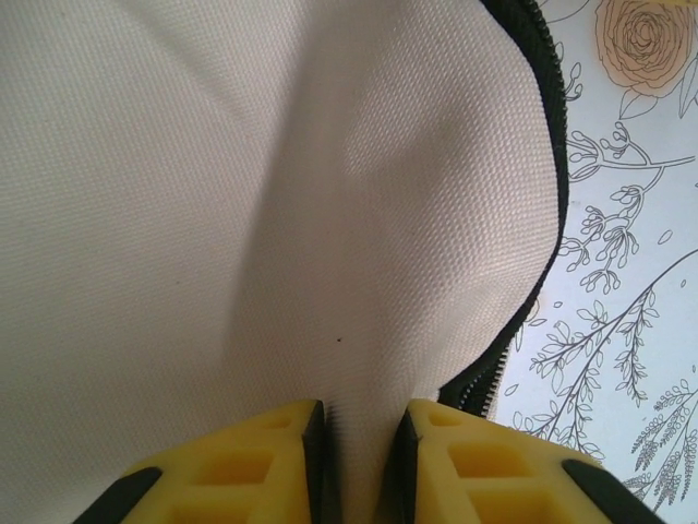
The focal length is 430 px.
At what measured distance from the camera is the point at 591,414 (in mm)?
150

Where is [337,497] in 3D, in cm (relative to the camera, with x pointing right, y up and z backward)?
(-0.3, -4.9, -8.8)

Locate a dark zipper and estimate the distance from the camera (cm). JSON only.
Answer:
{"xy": [560, 164], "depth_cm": 8.0}

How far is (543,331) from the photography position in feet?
0.463

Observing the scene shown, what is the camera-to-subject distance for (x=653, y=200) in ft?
0.475

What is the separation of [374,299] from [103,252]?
0.236 ft

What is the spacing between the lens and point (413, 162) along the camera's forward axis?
8.4cm

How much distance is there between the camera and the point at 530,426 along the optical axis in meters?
0.144

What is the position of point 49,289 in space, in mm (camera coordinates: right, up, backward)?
(-76, -7, -105)

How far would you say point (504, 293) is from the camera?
86 millimetres

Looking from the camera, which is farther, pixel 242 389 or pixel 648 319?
pixel 648 319

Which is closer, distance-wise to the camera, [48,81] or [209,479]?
[209,479]

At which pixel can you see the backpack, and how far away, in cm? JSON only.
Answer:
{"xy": [217, 217], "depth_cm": 11.3}

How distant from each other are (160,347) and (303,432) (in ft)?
0.189

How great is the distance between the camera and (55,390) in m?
0.108

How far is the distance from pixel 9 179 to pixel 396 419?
0.345 feet

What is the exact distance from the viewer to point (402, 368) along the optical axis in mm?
83

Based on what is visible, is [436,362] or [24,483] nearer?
[436,362]

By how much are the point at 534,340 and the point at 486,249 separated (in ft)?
0.247
